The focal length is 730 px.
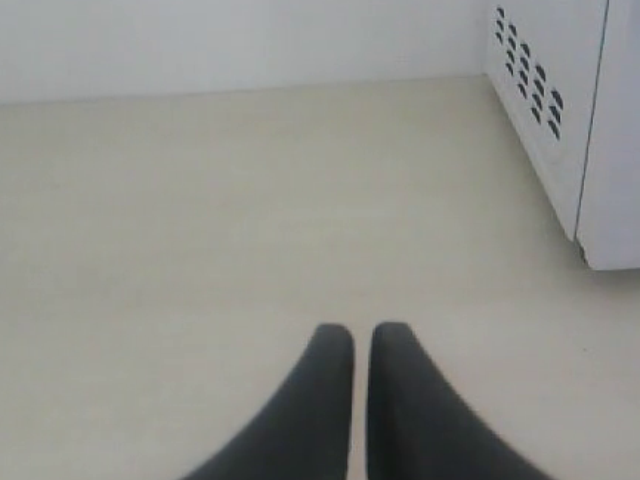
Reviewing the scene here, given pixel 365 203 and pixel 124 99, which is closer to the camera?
pixel 365 203

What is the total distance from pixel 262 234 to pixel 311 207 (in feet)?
0.13

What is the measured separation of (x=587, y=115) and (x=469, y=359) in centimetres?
13.3

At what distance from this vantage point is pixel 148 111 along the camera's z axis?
63.3 cm

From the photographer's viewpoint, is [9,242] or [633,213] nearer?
[633,213]

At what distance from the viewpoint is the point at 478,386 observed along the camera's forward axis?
34.6cm

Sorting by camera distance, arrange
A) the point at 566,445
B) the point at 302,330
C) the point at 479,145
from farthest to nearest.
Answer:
the point at 479,145 → the point at 302,330 → the point at 566,445

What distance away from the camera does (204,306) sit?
0.42 metres

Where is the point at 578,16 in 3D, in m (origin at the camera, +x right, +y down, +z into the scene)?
(0.125, -0.108, 0.341)

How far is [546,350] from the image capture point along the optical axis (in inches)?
14.17

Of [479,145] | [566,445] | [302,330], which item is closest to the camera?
[566,445]

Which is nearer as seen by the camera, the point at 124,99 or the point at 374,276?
the point at 374,276

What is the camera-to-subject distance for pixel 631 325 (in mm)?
363

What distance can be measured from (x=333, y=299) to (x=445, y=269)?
0.226 ft

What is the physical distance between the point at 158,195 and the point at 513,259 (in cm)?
25.0

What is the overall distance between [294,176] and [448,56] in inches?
7.51

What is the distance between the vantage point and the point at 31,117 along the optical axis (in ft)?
2.10

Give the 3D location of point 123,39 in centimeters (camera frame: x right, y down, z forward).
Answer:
(-16.1, -16.5, 60.6)

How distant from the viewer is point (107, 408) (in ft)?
1.20

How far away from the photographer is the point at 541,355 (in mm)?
358

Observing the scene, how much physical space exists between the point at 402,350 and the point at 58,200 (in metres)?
0.46

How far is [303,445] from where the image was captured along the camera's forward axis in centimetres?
7.9

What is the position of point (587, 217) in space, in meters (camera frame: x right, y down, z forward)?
(0.134, -0.011, 0.358)
